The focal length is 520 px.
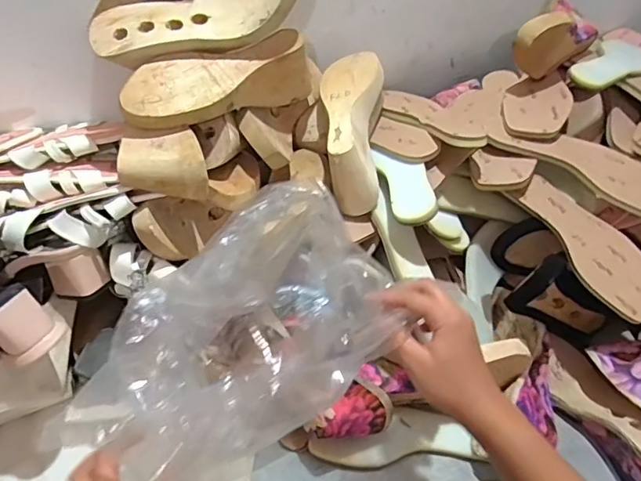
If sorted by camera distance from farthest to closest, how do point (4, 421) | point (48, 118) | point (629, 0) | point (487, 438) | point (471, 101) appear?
point (629, 0)
point (471, 101)
point (48, 118)
point (4, 421)
point (487, 438)

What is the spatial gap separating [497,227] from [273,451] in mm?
399

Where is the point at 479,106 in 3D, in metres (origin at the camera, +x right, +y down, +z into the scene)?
(0.222, -0.187, 0.731)

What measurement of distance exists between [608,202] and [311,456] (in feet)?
1.570

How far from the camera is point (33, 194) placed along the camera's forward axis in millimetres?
597

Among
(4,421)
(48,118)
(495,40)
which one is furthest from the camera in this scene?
(495,40)

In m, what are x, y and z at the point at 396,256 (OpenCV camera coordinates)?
(0.088, 0.019, 0.604)

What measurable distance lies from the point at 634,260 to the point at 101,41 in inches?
25.38

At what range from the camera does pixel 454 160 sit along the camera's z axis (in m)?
0.661

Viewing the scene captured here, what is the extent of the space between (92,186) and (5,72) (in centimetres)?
20.4

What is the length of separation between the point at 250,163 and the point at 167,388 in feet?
0.894

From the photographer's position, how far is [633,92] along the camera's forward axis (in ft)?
2.419

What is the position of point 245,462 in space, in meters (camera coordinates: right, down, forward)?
(-0.084, 0.250, 0.589)

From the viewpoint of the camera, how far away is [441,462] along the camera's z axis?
1.992 feet

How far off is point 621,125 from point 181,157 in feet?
2.026

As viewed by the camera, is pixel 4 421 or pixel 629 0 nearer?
pixel 4 421

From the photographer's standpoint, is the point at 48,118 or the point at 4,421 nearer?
the point at 4,421

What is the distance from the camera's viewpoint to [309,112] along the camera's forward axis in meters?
0.706

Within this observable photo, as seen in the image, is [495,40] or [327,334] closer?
[327,334]

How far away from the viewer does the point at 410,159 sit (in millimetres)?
663

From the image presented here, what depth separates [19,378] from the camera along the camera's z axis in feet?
1.770

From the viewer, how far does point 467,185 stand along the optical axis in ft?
2.217

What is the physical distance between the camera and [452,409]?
394 millimetres
